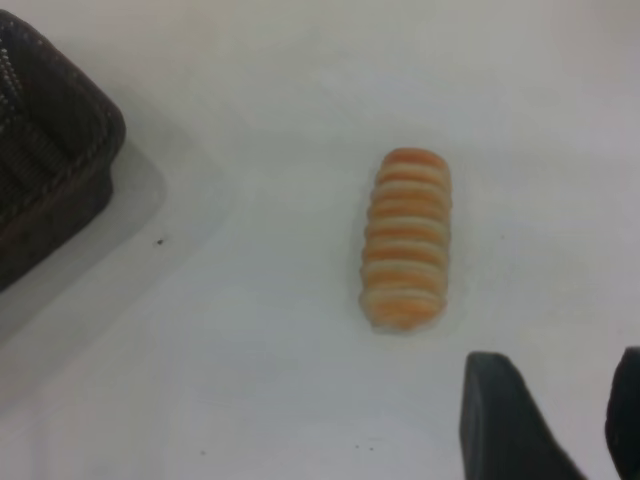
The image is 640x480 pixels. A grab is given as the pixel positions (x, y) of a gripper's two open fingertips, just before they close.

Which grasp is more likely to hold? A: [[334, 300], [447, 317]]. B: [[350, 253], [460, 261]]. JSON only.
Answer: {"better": "B", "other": "off_balance"}

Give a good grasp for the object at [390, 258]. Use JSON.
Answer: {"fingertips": [[349, 236], [462, 247]]}

